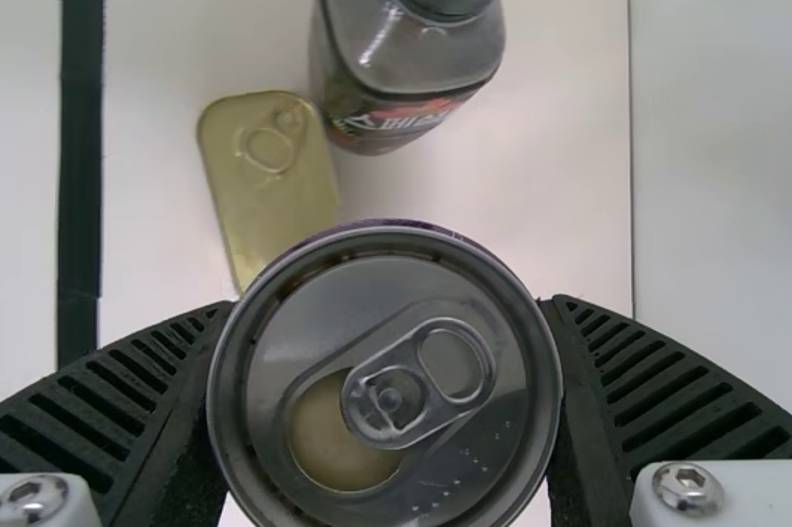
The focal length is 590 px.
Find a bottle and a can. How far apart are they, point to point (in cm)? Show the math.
Bottle: pixel (408, 33), depth ≈ 19.1 cm
Can: pixel (384, 381), depth ≈ 9.0 cm
Gap across the image ≈ 9.6 cm
Depth gap = 19.1 − 9.0 = 10.1 cm
Total distance = √(gap across the image² + depth gap²) = √(9.6² + 10.1²) = 13.9 cm
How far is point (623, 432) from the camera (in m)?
0.081
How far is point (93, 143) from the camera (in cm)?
28.5
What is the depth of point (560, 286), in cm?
35.5
